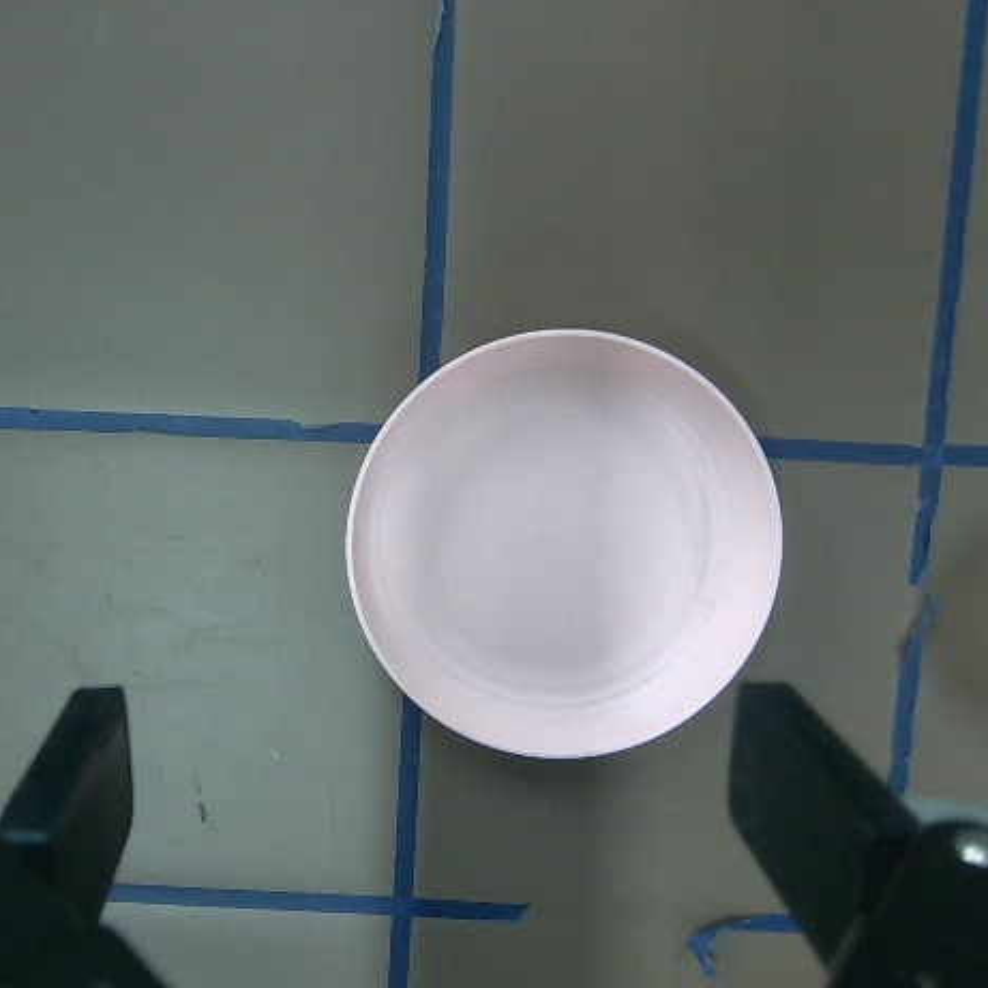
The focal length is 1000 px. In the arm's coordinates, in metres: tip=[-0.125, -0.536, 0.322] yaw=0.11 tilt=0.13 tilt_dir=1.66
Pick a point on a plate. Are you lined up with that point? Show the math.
Plate: pixel (564, 515)
Where the gripper would land: (396, 503)
Gap right in the picture ≈ 0.079 m
Gap up in the picture ≈ -0.008 m
Picture right, in the arm's axes = (cos(yaw), sin(yaw)) = (cos(0.11), sin(0.11)) = (0.994, 0.110)
Picture up, in the arm's axes = (-sin(yaw), cos(yaw)) = (-0.110, 0.994)
Move = gap right × picture right + gap up × picture up = 0.079 × (0.994, 0.110) + (-0.008) × (-0.110, 0.994) = (0.079, 0.001) m
Goal = tip + move = (-0.125, -0.536) + (0.079, 0.001) = (-0.046, -0.535) m
Length of the move = √(0.079² + 0.001²) = 0.079 m
Lined up (within 0.02 m)? 0.079 ≥ 0.02, so no
